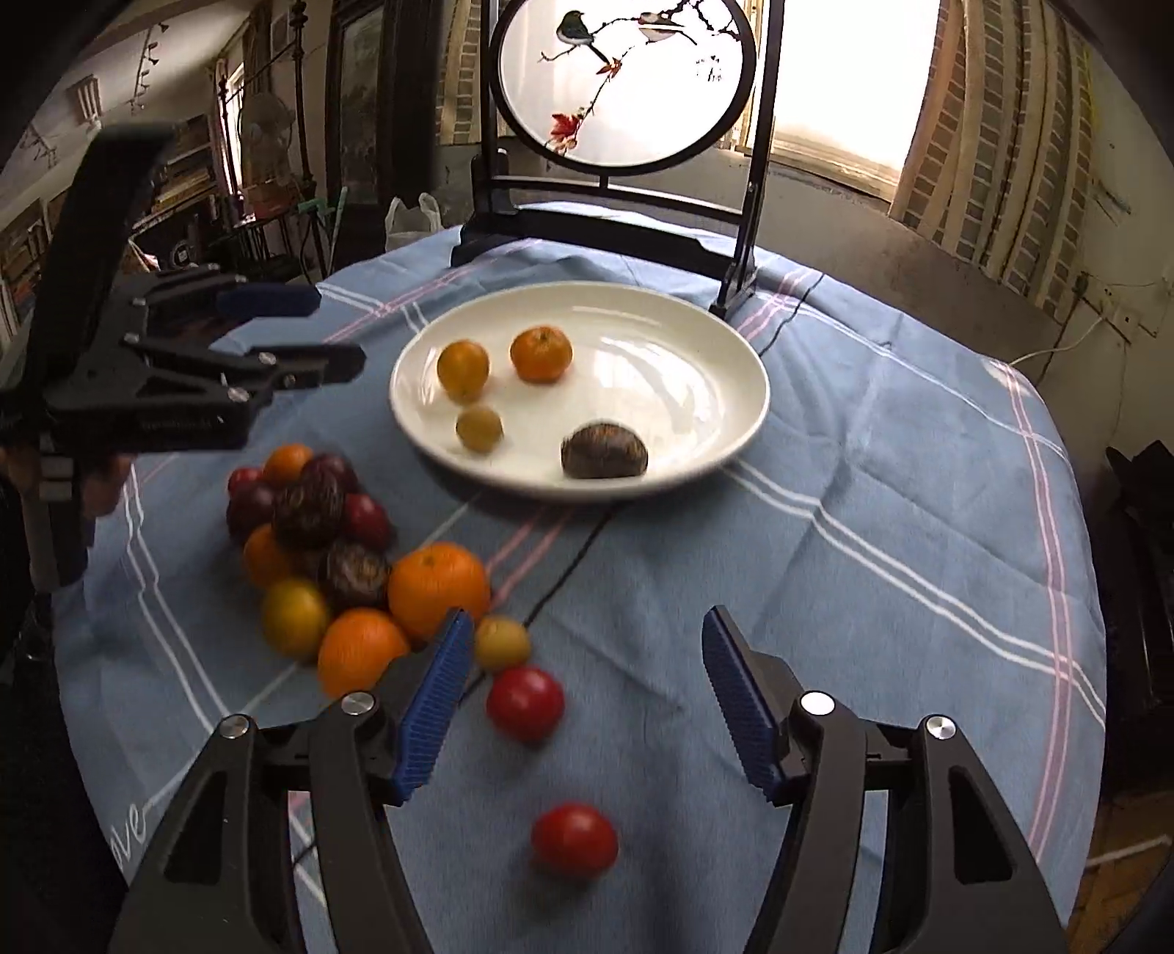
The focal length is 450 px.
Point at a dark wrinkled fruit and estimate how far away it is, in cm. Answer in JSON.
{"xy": [601, 452], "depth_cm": 23.1}
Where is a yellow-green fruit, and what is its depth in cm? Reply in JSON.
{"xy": [499, 641], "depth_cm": 17.1}
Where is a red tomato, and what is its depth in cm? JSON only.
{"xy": [523, 704], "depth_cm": 15.2}
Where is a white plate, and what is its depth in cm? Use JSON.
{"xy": [658, 365], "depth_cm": 33.3}
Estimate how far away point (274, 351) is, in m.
0.131
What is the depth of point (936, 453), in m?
0.296
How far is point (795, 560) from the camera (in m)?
0.225
